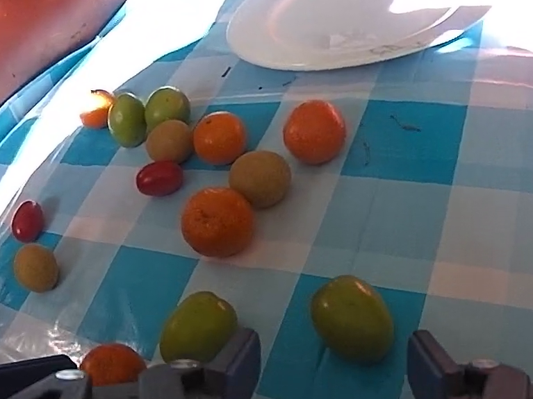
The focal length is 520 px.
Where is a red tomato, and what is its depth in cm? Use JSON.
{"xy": [162, 177], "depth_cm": 27.8}
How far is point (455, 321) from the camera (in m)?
0.195
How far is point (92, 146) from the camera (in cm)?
34.5
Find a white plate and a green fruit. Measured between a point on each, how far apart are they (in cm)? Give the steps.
White plate: at (324, 14), depth: about 36.5 cm
Green fruit: at (351, 318), depth: about 18.1 cm
Difference across the image: about 18.8 cm
Depth difference = 36.5 - 18.1 = 18.4 cm
Straight-line distance = sqrt(difference across the image^2 + depth difference^2) = sqrt(18.8^2 + 18.4^2) = 26.3 cm
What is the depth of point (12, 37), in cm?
40.8
